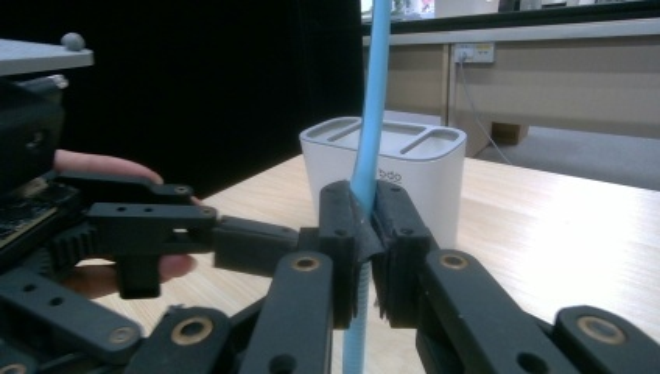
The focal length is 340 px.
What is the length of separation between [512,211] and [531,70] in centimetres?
128.0

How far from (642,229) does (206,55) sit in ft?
3.13

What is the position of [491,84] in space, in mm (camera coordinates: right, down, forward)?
(716, -450, 1490)

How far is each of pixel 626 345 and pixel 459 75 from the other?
1.69 m

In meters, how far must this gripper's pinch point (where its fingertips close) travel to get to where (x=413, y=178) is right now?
0.15

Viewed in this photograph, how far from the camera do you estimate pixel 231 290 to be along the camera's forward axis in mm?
311

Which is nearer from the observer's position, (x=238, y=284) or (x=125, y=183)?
(x=125, y=183)

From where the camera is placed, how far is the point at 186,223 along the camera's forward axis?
0.14 metres

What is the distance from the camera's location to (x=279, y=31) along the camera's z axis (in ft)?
3.61

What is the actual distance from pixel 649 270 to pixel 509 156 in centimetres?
188.8

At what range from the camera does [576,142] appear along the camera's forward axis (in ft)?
6.65

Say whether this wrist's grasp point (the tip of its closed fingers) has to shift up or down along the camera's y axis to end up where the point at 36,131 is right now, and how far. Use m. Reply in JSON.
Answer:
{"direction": "up", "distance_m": 0.027}

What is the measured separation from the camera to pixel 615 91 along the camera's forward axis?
1229 mm

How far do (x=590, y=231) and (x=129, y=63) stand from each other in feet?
2.96

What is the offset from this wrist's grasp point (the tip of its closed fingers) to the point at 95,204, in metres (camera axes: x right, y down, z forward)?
(-0.104, 0.001, 0.025)

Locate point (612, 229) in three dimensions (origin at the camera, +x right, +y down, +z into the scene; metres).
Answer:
(0.271, 0.041, 0.321)

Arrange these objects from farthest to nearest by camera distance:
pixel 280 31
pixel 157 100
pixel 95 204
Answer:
pixel 280 31 → pixel 157 100 → pixel 95 204

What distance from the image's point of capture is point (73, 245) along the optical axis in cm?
12.9

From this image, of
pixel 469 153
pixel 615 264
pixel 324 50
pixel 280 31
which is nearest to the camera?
pixel 615 264

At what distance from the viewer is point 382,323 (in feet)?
0.85

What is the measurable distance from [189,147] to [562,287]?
863 millimetres

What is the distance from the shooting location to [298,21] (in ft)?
3.71

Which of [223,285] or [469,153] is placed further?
[469,153]

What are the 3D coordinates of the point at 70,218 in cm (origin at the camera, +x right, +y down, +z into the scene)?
(-10.1, 1.3, 13.1)

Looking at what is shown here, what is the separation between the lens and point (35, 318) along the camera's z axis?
8.8 cm

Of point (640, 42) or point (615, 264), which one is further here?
point (640, 42)

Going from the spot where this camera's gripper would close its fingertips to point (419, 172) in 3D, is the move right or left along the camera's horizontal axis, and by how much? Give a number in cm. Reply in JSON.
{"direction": "right", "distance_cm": 5.8}
